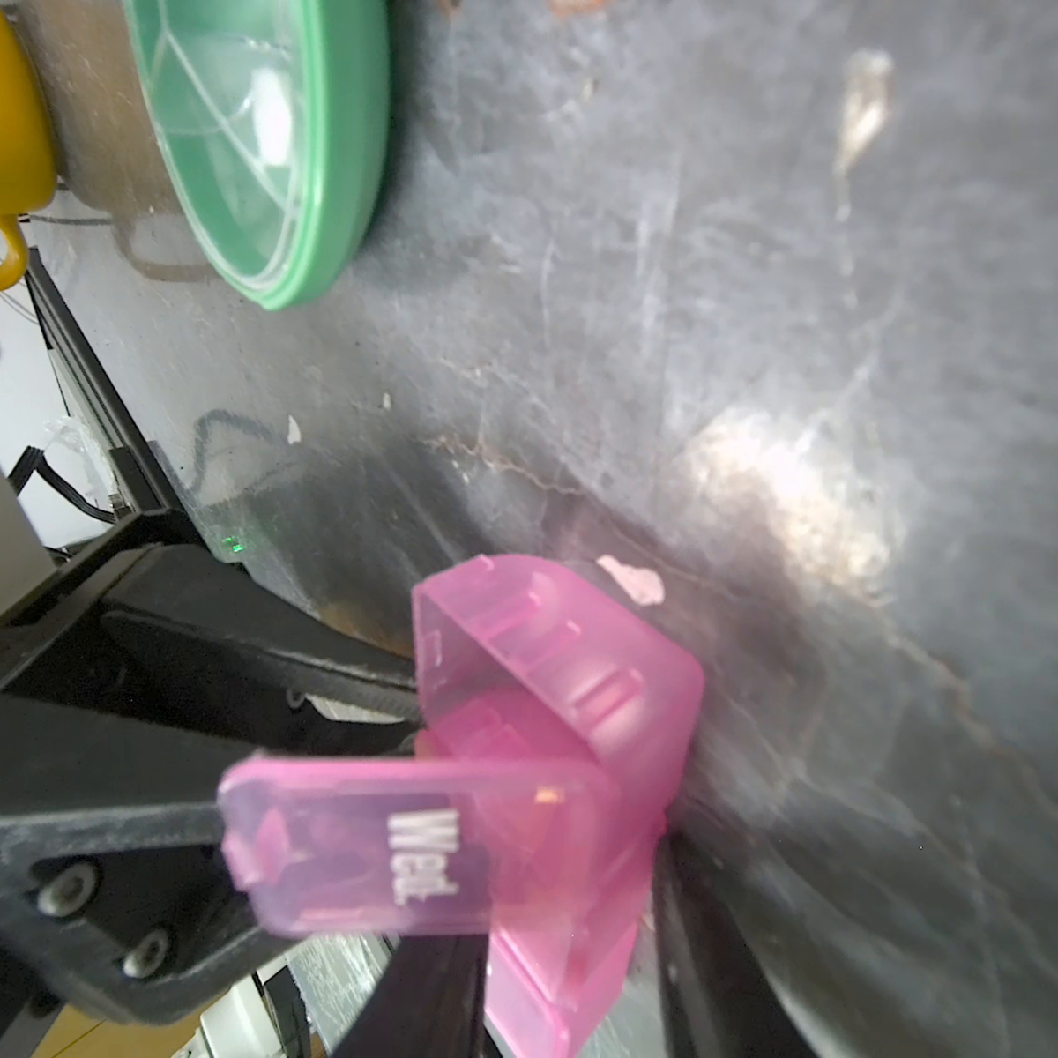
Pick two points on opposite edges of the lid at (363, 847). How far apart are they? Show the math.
Physical size ≈ 4.9 cm
Endpoints: (223, 846), (600, 849)
Size in pixels = √((600 - 223)² + (849 - 846)²) = 377 px
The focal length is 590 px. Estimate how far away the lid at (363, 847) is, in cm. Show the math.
Distance = focal length · physical size / size in pixels = 590 · 4.9 / 377 = 7.7 cm
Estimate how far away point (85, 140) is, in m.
0.220
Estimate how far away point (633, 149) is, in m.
0.063
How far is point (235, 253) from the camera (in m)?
0.108
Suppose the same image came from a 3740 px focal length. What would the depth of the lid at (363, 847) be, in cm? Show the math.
Distance = focal length · physical size / size in pixels = 3740 · 4.9 / 377 = 48.6 cm
